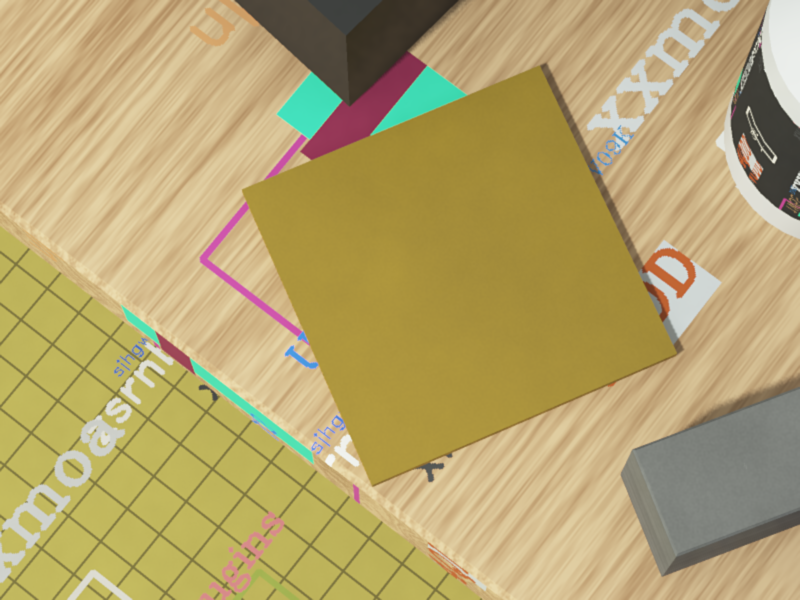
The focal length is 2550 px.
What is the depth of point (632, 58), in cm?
71.9
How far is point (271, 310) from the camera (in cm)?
70.1
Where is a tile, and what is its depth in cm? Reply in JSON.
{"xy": [457, 275], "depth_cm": 70.0}
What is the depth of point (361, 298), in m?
0.698
